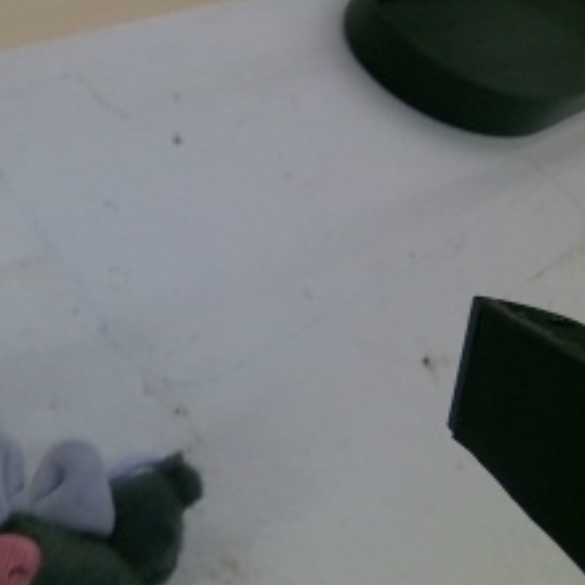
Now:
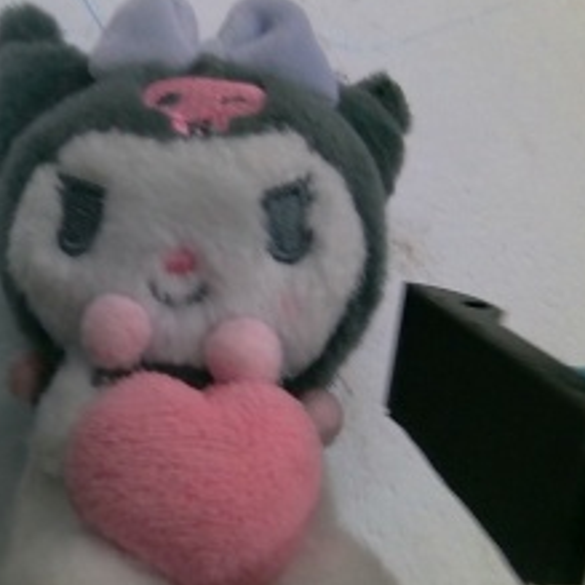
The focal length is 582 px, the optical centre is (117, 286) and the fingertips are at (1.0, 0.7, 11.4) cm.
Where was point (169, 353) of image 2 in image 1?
out of view
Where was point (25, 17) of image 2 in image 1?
out of view
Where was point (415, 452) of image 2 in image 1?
out of view
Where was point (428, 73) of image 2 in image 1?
[257, 396]
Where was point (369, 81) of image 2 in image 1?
[164, 465]
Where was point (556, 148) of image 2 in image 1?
[369, 443]
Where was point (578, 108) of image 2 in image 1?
[389, 401]
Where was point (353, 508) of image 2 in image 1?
out of view
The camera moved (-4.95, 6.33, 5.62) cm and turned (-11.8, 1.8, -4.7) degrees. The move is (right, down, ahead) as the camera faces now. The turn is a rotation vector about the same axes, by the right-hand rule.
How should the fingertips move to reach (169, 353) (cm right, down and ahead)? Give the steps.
Match in image 1: out of view, so can't triangulate
Estimated depth: about 7.2 cm
Right of the camera = (x - centre x) * depth / focal length = (169 - 117) * 7.2 / 582 = 0.6 cm
Down from the camera = (y - centre y) * depth / focal length = (353 - 286) * 7.2 / 582 = 0.8 cm
Offset = (right, down, depth) - fingertips = (0.6, 0.8, 7.2) - (1.0, 0.7, 11.4) = (-0.4, 0.1, -4.2) cm
Between the fingers? maybe
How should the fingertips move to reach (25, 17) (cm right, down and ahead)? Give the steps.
Match in image 1: out of view, so can't triangulate
Estimated depth: about 12.2 cm
Right of the camera = (x - centre x) * depth / focal length = (25 - 117) * 12.2 / 582 = -1.9 cm
Down from the camera = (y - centre y) * depth / focal length = (17 - 286) * 12.2 / 582 = -5.6 cm
Offset = (right, down, depth) - fingertips = (-1.9, -5.6, 12.2) - (1.0, 0.7, 11.4) = (-2.9, -6.3, 0.8) cm
Between the fingers? no
